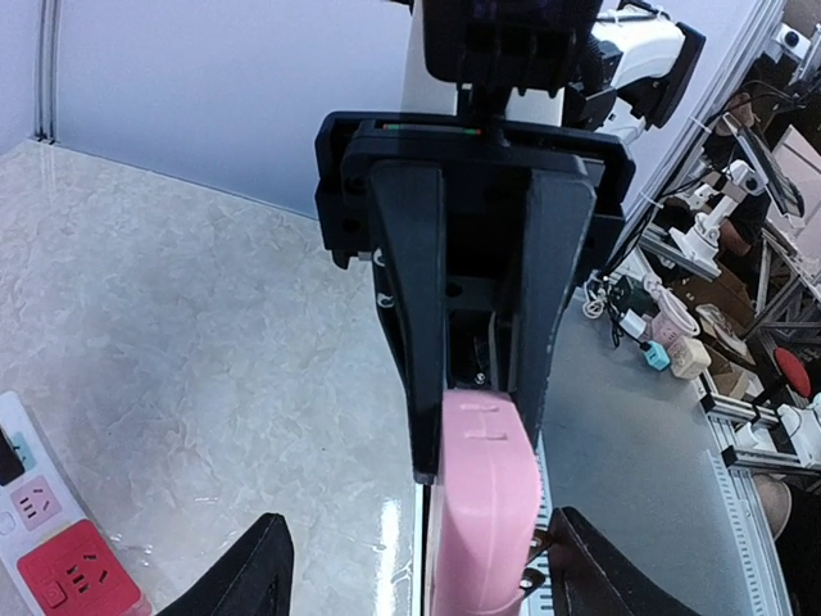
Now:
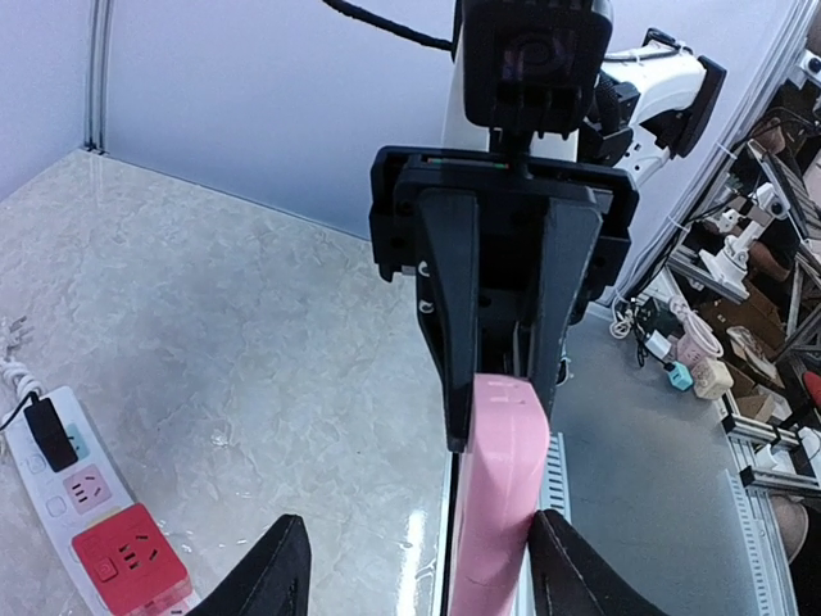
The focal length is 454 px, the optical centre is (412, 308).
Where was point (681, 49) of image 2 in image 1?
[659, 14]
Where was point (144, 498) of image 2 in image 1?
[97, 509]
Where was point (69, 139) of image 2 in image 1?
[18, 129]
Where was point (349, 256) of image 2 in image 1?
[308, 239]
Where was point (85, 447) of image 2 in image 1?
[31, 457]
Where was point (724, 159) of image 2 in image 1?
[698, 133]
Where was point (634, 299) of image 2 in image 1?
[606, 278]
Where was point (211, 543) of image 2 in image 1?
[170, 555]
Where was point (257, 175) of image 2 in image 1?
[211, 158]
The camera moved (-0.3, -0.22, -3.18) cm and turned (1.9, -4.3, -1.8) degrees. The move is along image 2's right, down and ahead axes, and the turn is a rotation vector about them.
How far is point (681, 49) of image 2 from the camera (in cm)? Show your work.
Same point in image 1: (659, 14)
Lens distortion: too large to triangulate
Estimated depth ≈ 32.5 cm
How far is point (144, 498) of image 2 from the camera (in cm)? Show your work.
Same point in image 1: (97, 509)
Lens distortion: too large to triangulate
Estimated depth ≈ 31.3 cm
